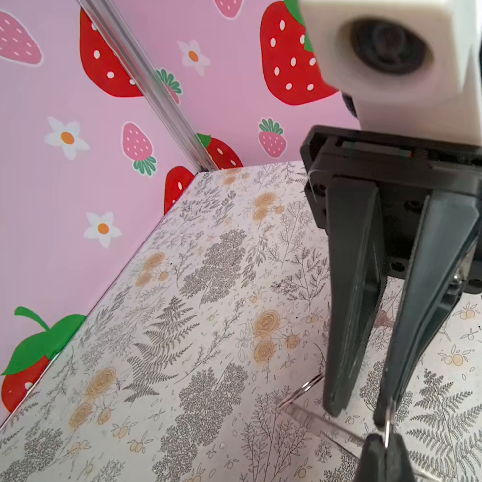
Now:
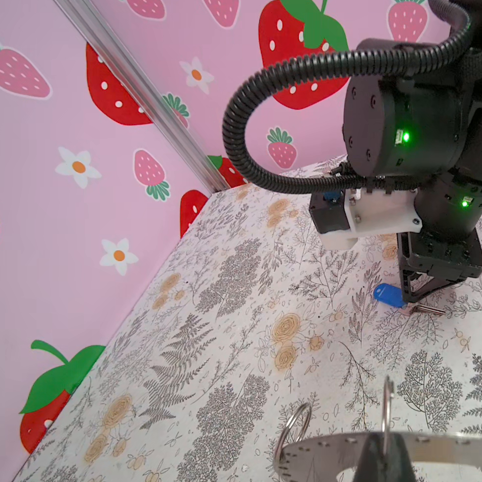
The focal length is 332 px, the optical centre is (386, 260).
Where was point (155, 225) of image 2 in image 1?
[139, 200]
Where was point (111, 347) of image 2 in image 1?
[93, 319]
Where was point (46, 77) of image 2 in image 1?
[38, 43]
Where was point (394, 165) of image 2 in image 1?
moved
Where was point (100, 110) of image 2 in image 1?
[92, 80]
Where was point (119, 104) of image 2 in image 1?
[110, 74]
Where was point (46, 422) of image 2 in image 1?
[27, 384]
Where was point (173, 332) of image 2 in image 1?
[156, 312]
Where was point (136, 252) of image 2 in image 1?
[119, 226]
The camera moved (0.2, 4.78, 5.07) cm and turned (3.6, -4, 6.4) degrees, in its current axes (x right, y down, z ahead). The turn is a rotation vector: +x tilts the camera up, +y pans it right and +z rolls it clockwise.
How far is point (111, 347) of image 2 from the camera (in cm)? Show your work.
Match in image 1: (93, 319)
Lens distortion: small, but non-square pixels can throw off triangulation
Depth ≈ 51.7 cm
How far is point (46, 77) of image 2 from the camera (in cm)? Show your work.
Match in image 1: (38, 43)
Lens distortion: small, but non-square pixels can throw off triangulation
Depth ≈ 53.5 cm
